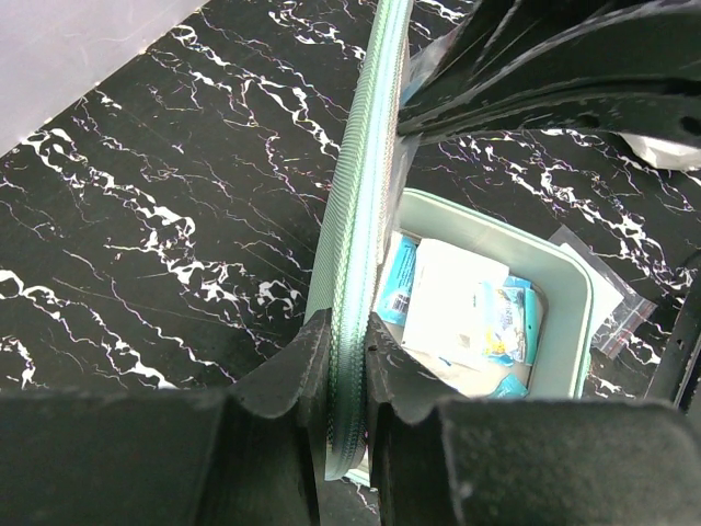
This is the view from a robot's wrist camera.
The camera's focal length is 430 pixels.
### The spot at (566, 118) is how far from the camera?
Maybe 0.154 m.

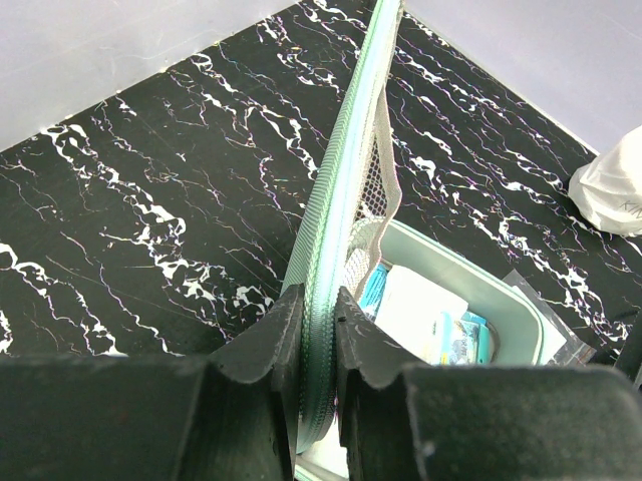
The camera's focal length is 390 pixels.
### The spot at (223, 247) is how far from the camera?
Maybe 0.450 m.

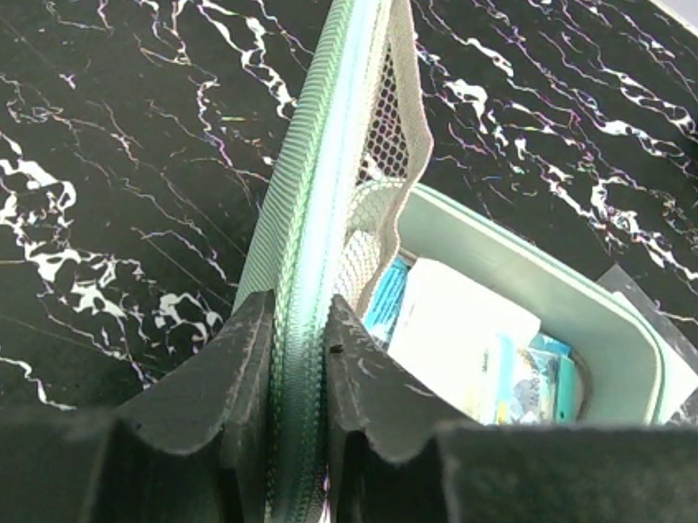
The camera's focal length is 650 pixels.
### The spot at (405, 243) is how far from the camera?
Maybe 0.451 m.

